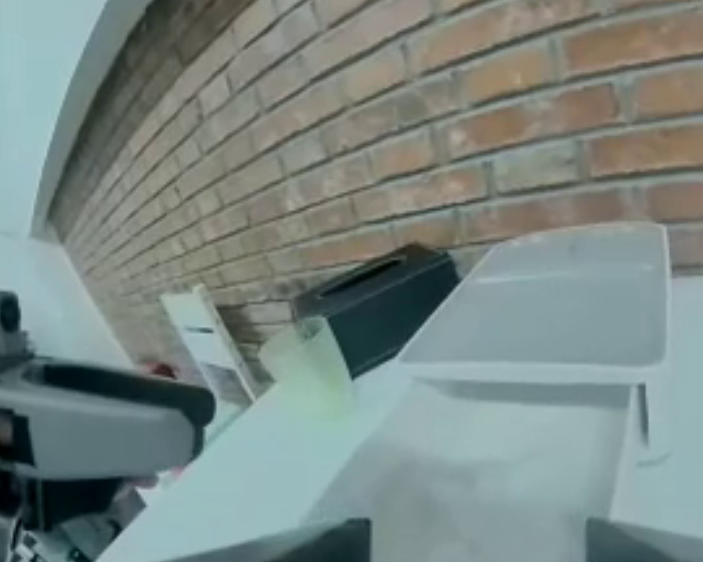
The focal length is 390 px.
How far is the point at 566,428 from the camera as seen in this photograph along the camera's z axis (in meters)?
0.237

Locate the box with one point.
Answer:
[493, 521]

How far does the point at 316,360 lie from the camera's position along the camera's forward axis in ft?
1.305

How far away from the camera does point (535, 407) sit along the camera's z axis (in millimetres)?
265

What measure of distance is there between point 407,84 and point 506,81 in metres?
0.134

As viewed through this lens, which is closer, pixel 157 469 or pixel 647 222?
pixel 157 469

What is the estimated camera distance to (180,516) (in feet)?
1.241

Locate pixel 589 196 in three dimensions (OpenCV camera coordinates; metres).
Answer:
(0.268, -0.107, 0.397)

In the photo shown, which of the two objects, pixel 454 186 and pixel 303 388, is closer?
pixel 303 388

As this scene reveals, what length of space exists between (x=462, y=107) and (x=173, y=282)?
1.108 meters

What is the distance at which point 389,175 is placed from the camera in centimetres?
57.6

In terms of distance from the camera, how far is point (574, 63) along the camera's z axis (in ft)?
1.150

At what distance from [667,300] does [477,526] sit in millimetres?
206

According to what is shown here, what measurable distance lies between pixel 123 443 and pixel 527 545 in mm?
219

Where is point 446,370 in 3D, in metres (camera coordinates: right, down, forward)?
(0.063, 0.061, 0.259)

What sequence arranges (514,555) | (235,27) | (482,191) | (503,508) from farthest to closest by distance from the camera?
1. (235,27)
2. (482,191)
3. (503,508)
4. (514,555)

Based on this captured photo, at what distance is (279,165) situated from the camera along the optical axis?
0.719m

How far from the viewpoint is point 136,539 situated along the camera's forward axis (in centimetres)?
37.5
